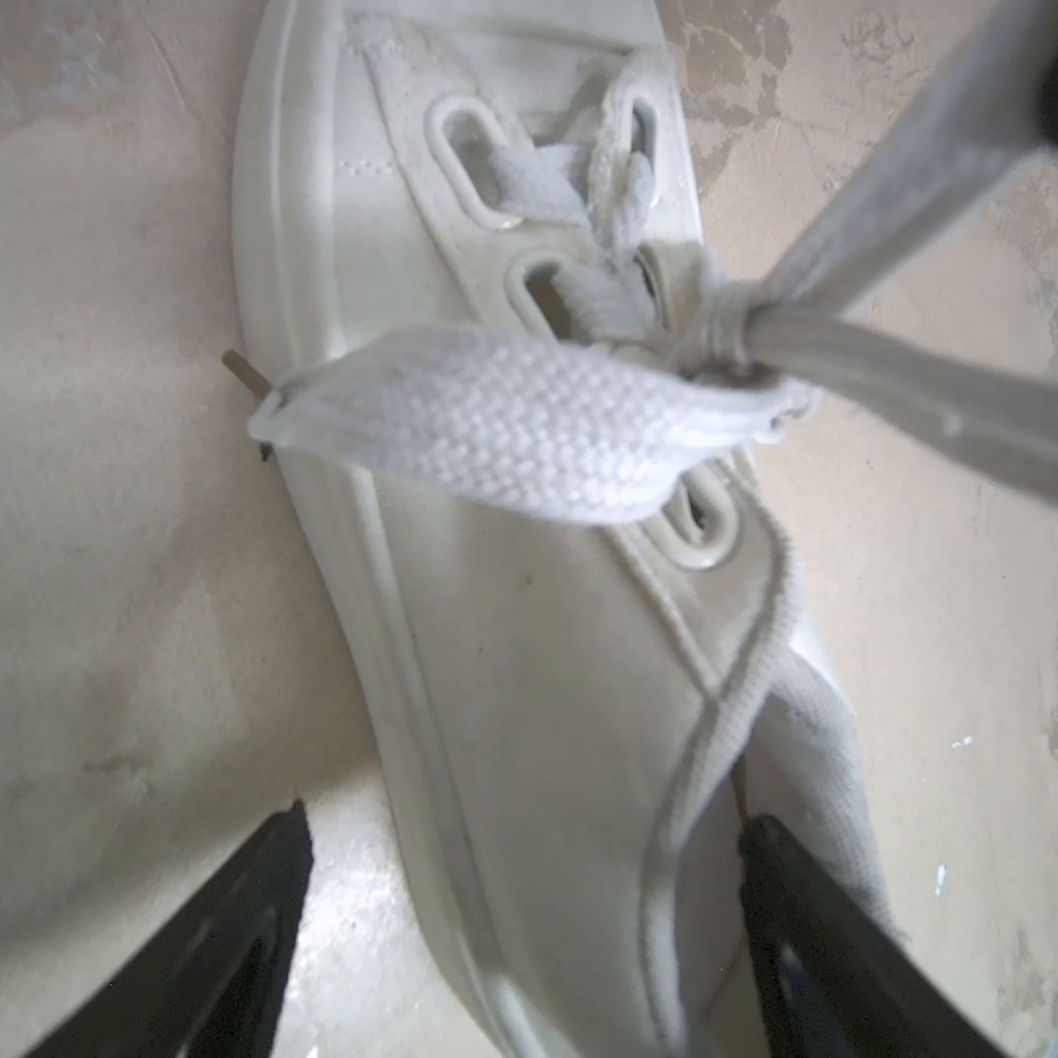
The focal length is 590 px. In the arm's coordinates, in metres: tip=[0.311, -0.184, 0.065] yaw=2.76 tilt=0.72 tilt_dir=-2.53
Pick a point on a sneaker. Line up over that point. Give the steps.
Sneaker: at (600, 689)
Spot straight below the gripper: (517, 852)
Error right in the image ≈ 0.002 m
Error up in the image ≈ 0.027 m
Image right, in the arm's axes = (cos(yaw), sin(yaw)) = (cos(2.76), sin(2.76)) = (-0.928, 0.372)
Image up, in the arm's axes = (-sin(yaw), cos(yaw)) = (-0.372, -0.928)
Move = error right · image right + error up · image up = 0.002 · (-0.928, 0.372) + 0.027 · (-0.372, -0.928) = (-0.012, -0.024) m
Target = tip + move = (0.311, -0.184) + (-0.012, -0.024) = (0.299, -0.208) m
Distance to move = √((-0.012)² + (-0.024)²) = 0.027 m
Lined up before the move (within 0.02 m)? 0.027 ≥ 0.02, so no
